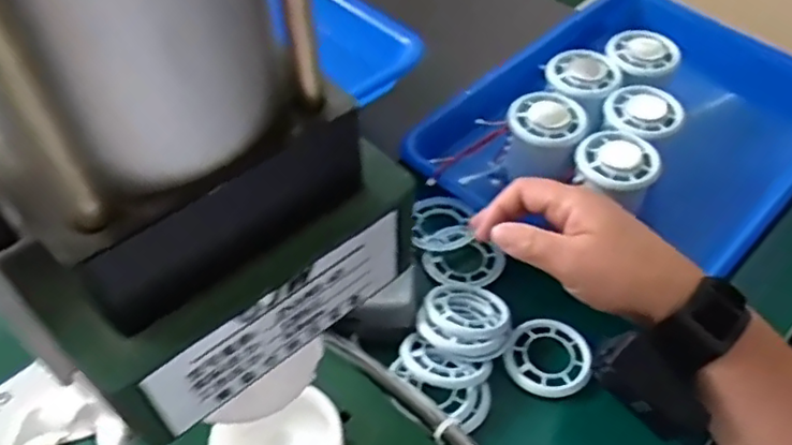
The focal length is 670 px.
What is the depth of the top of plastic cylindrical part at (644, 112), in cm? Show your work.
Opposite edges: (605, 98), (682, 123)
Physical size ≈ 5.9 cm
Apparent size = √((682 − 605)² + (123 − 98)²) = 81 px
Depth = focal length × physical size ÷ apparent size = 670 × 5.9 ÷ 81 = 48.8 cm
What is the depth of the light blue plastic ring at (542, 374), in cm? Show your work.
Opposite edges: (502, 357), (592, 357)
Physical size ≈ 5.7 cm
Apparent size = 592 − 502 = 90 px
Depth = focal length × physical size ÷ apparent size = 670 × 5.7 ÷ 90 = 42.4 cm
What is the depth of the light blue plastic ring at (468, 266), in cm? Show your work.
Opposite edges: (419, 259), (506, 264)
Physical size ≈ 6.0 cm
Apparent size = √((506 − 419)² + (264 − 259)²) = 87 px
Depth = focal length × physical size ÷ apparent size = 670 × 6.0 ÷ 87 = 46.2 cm
